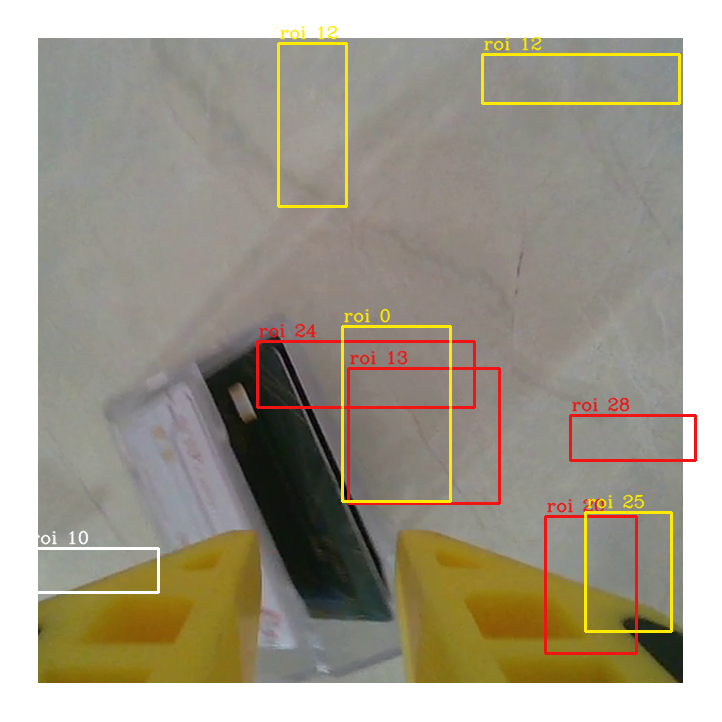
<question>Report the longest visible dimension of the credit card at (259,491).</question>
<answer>3.4 inches</answer>
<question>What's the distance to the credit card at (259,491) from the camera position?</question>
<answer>7.1 inches</answer>
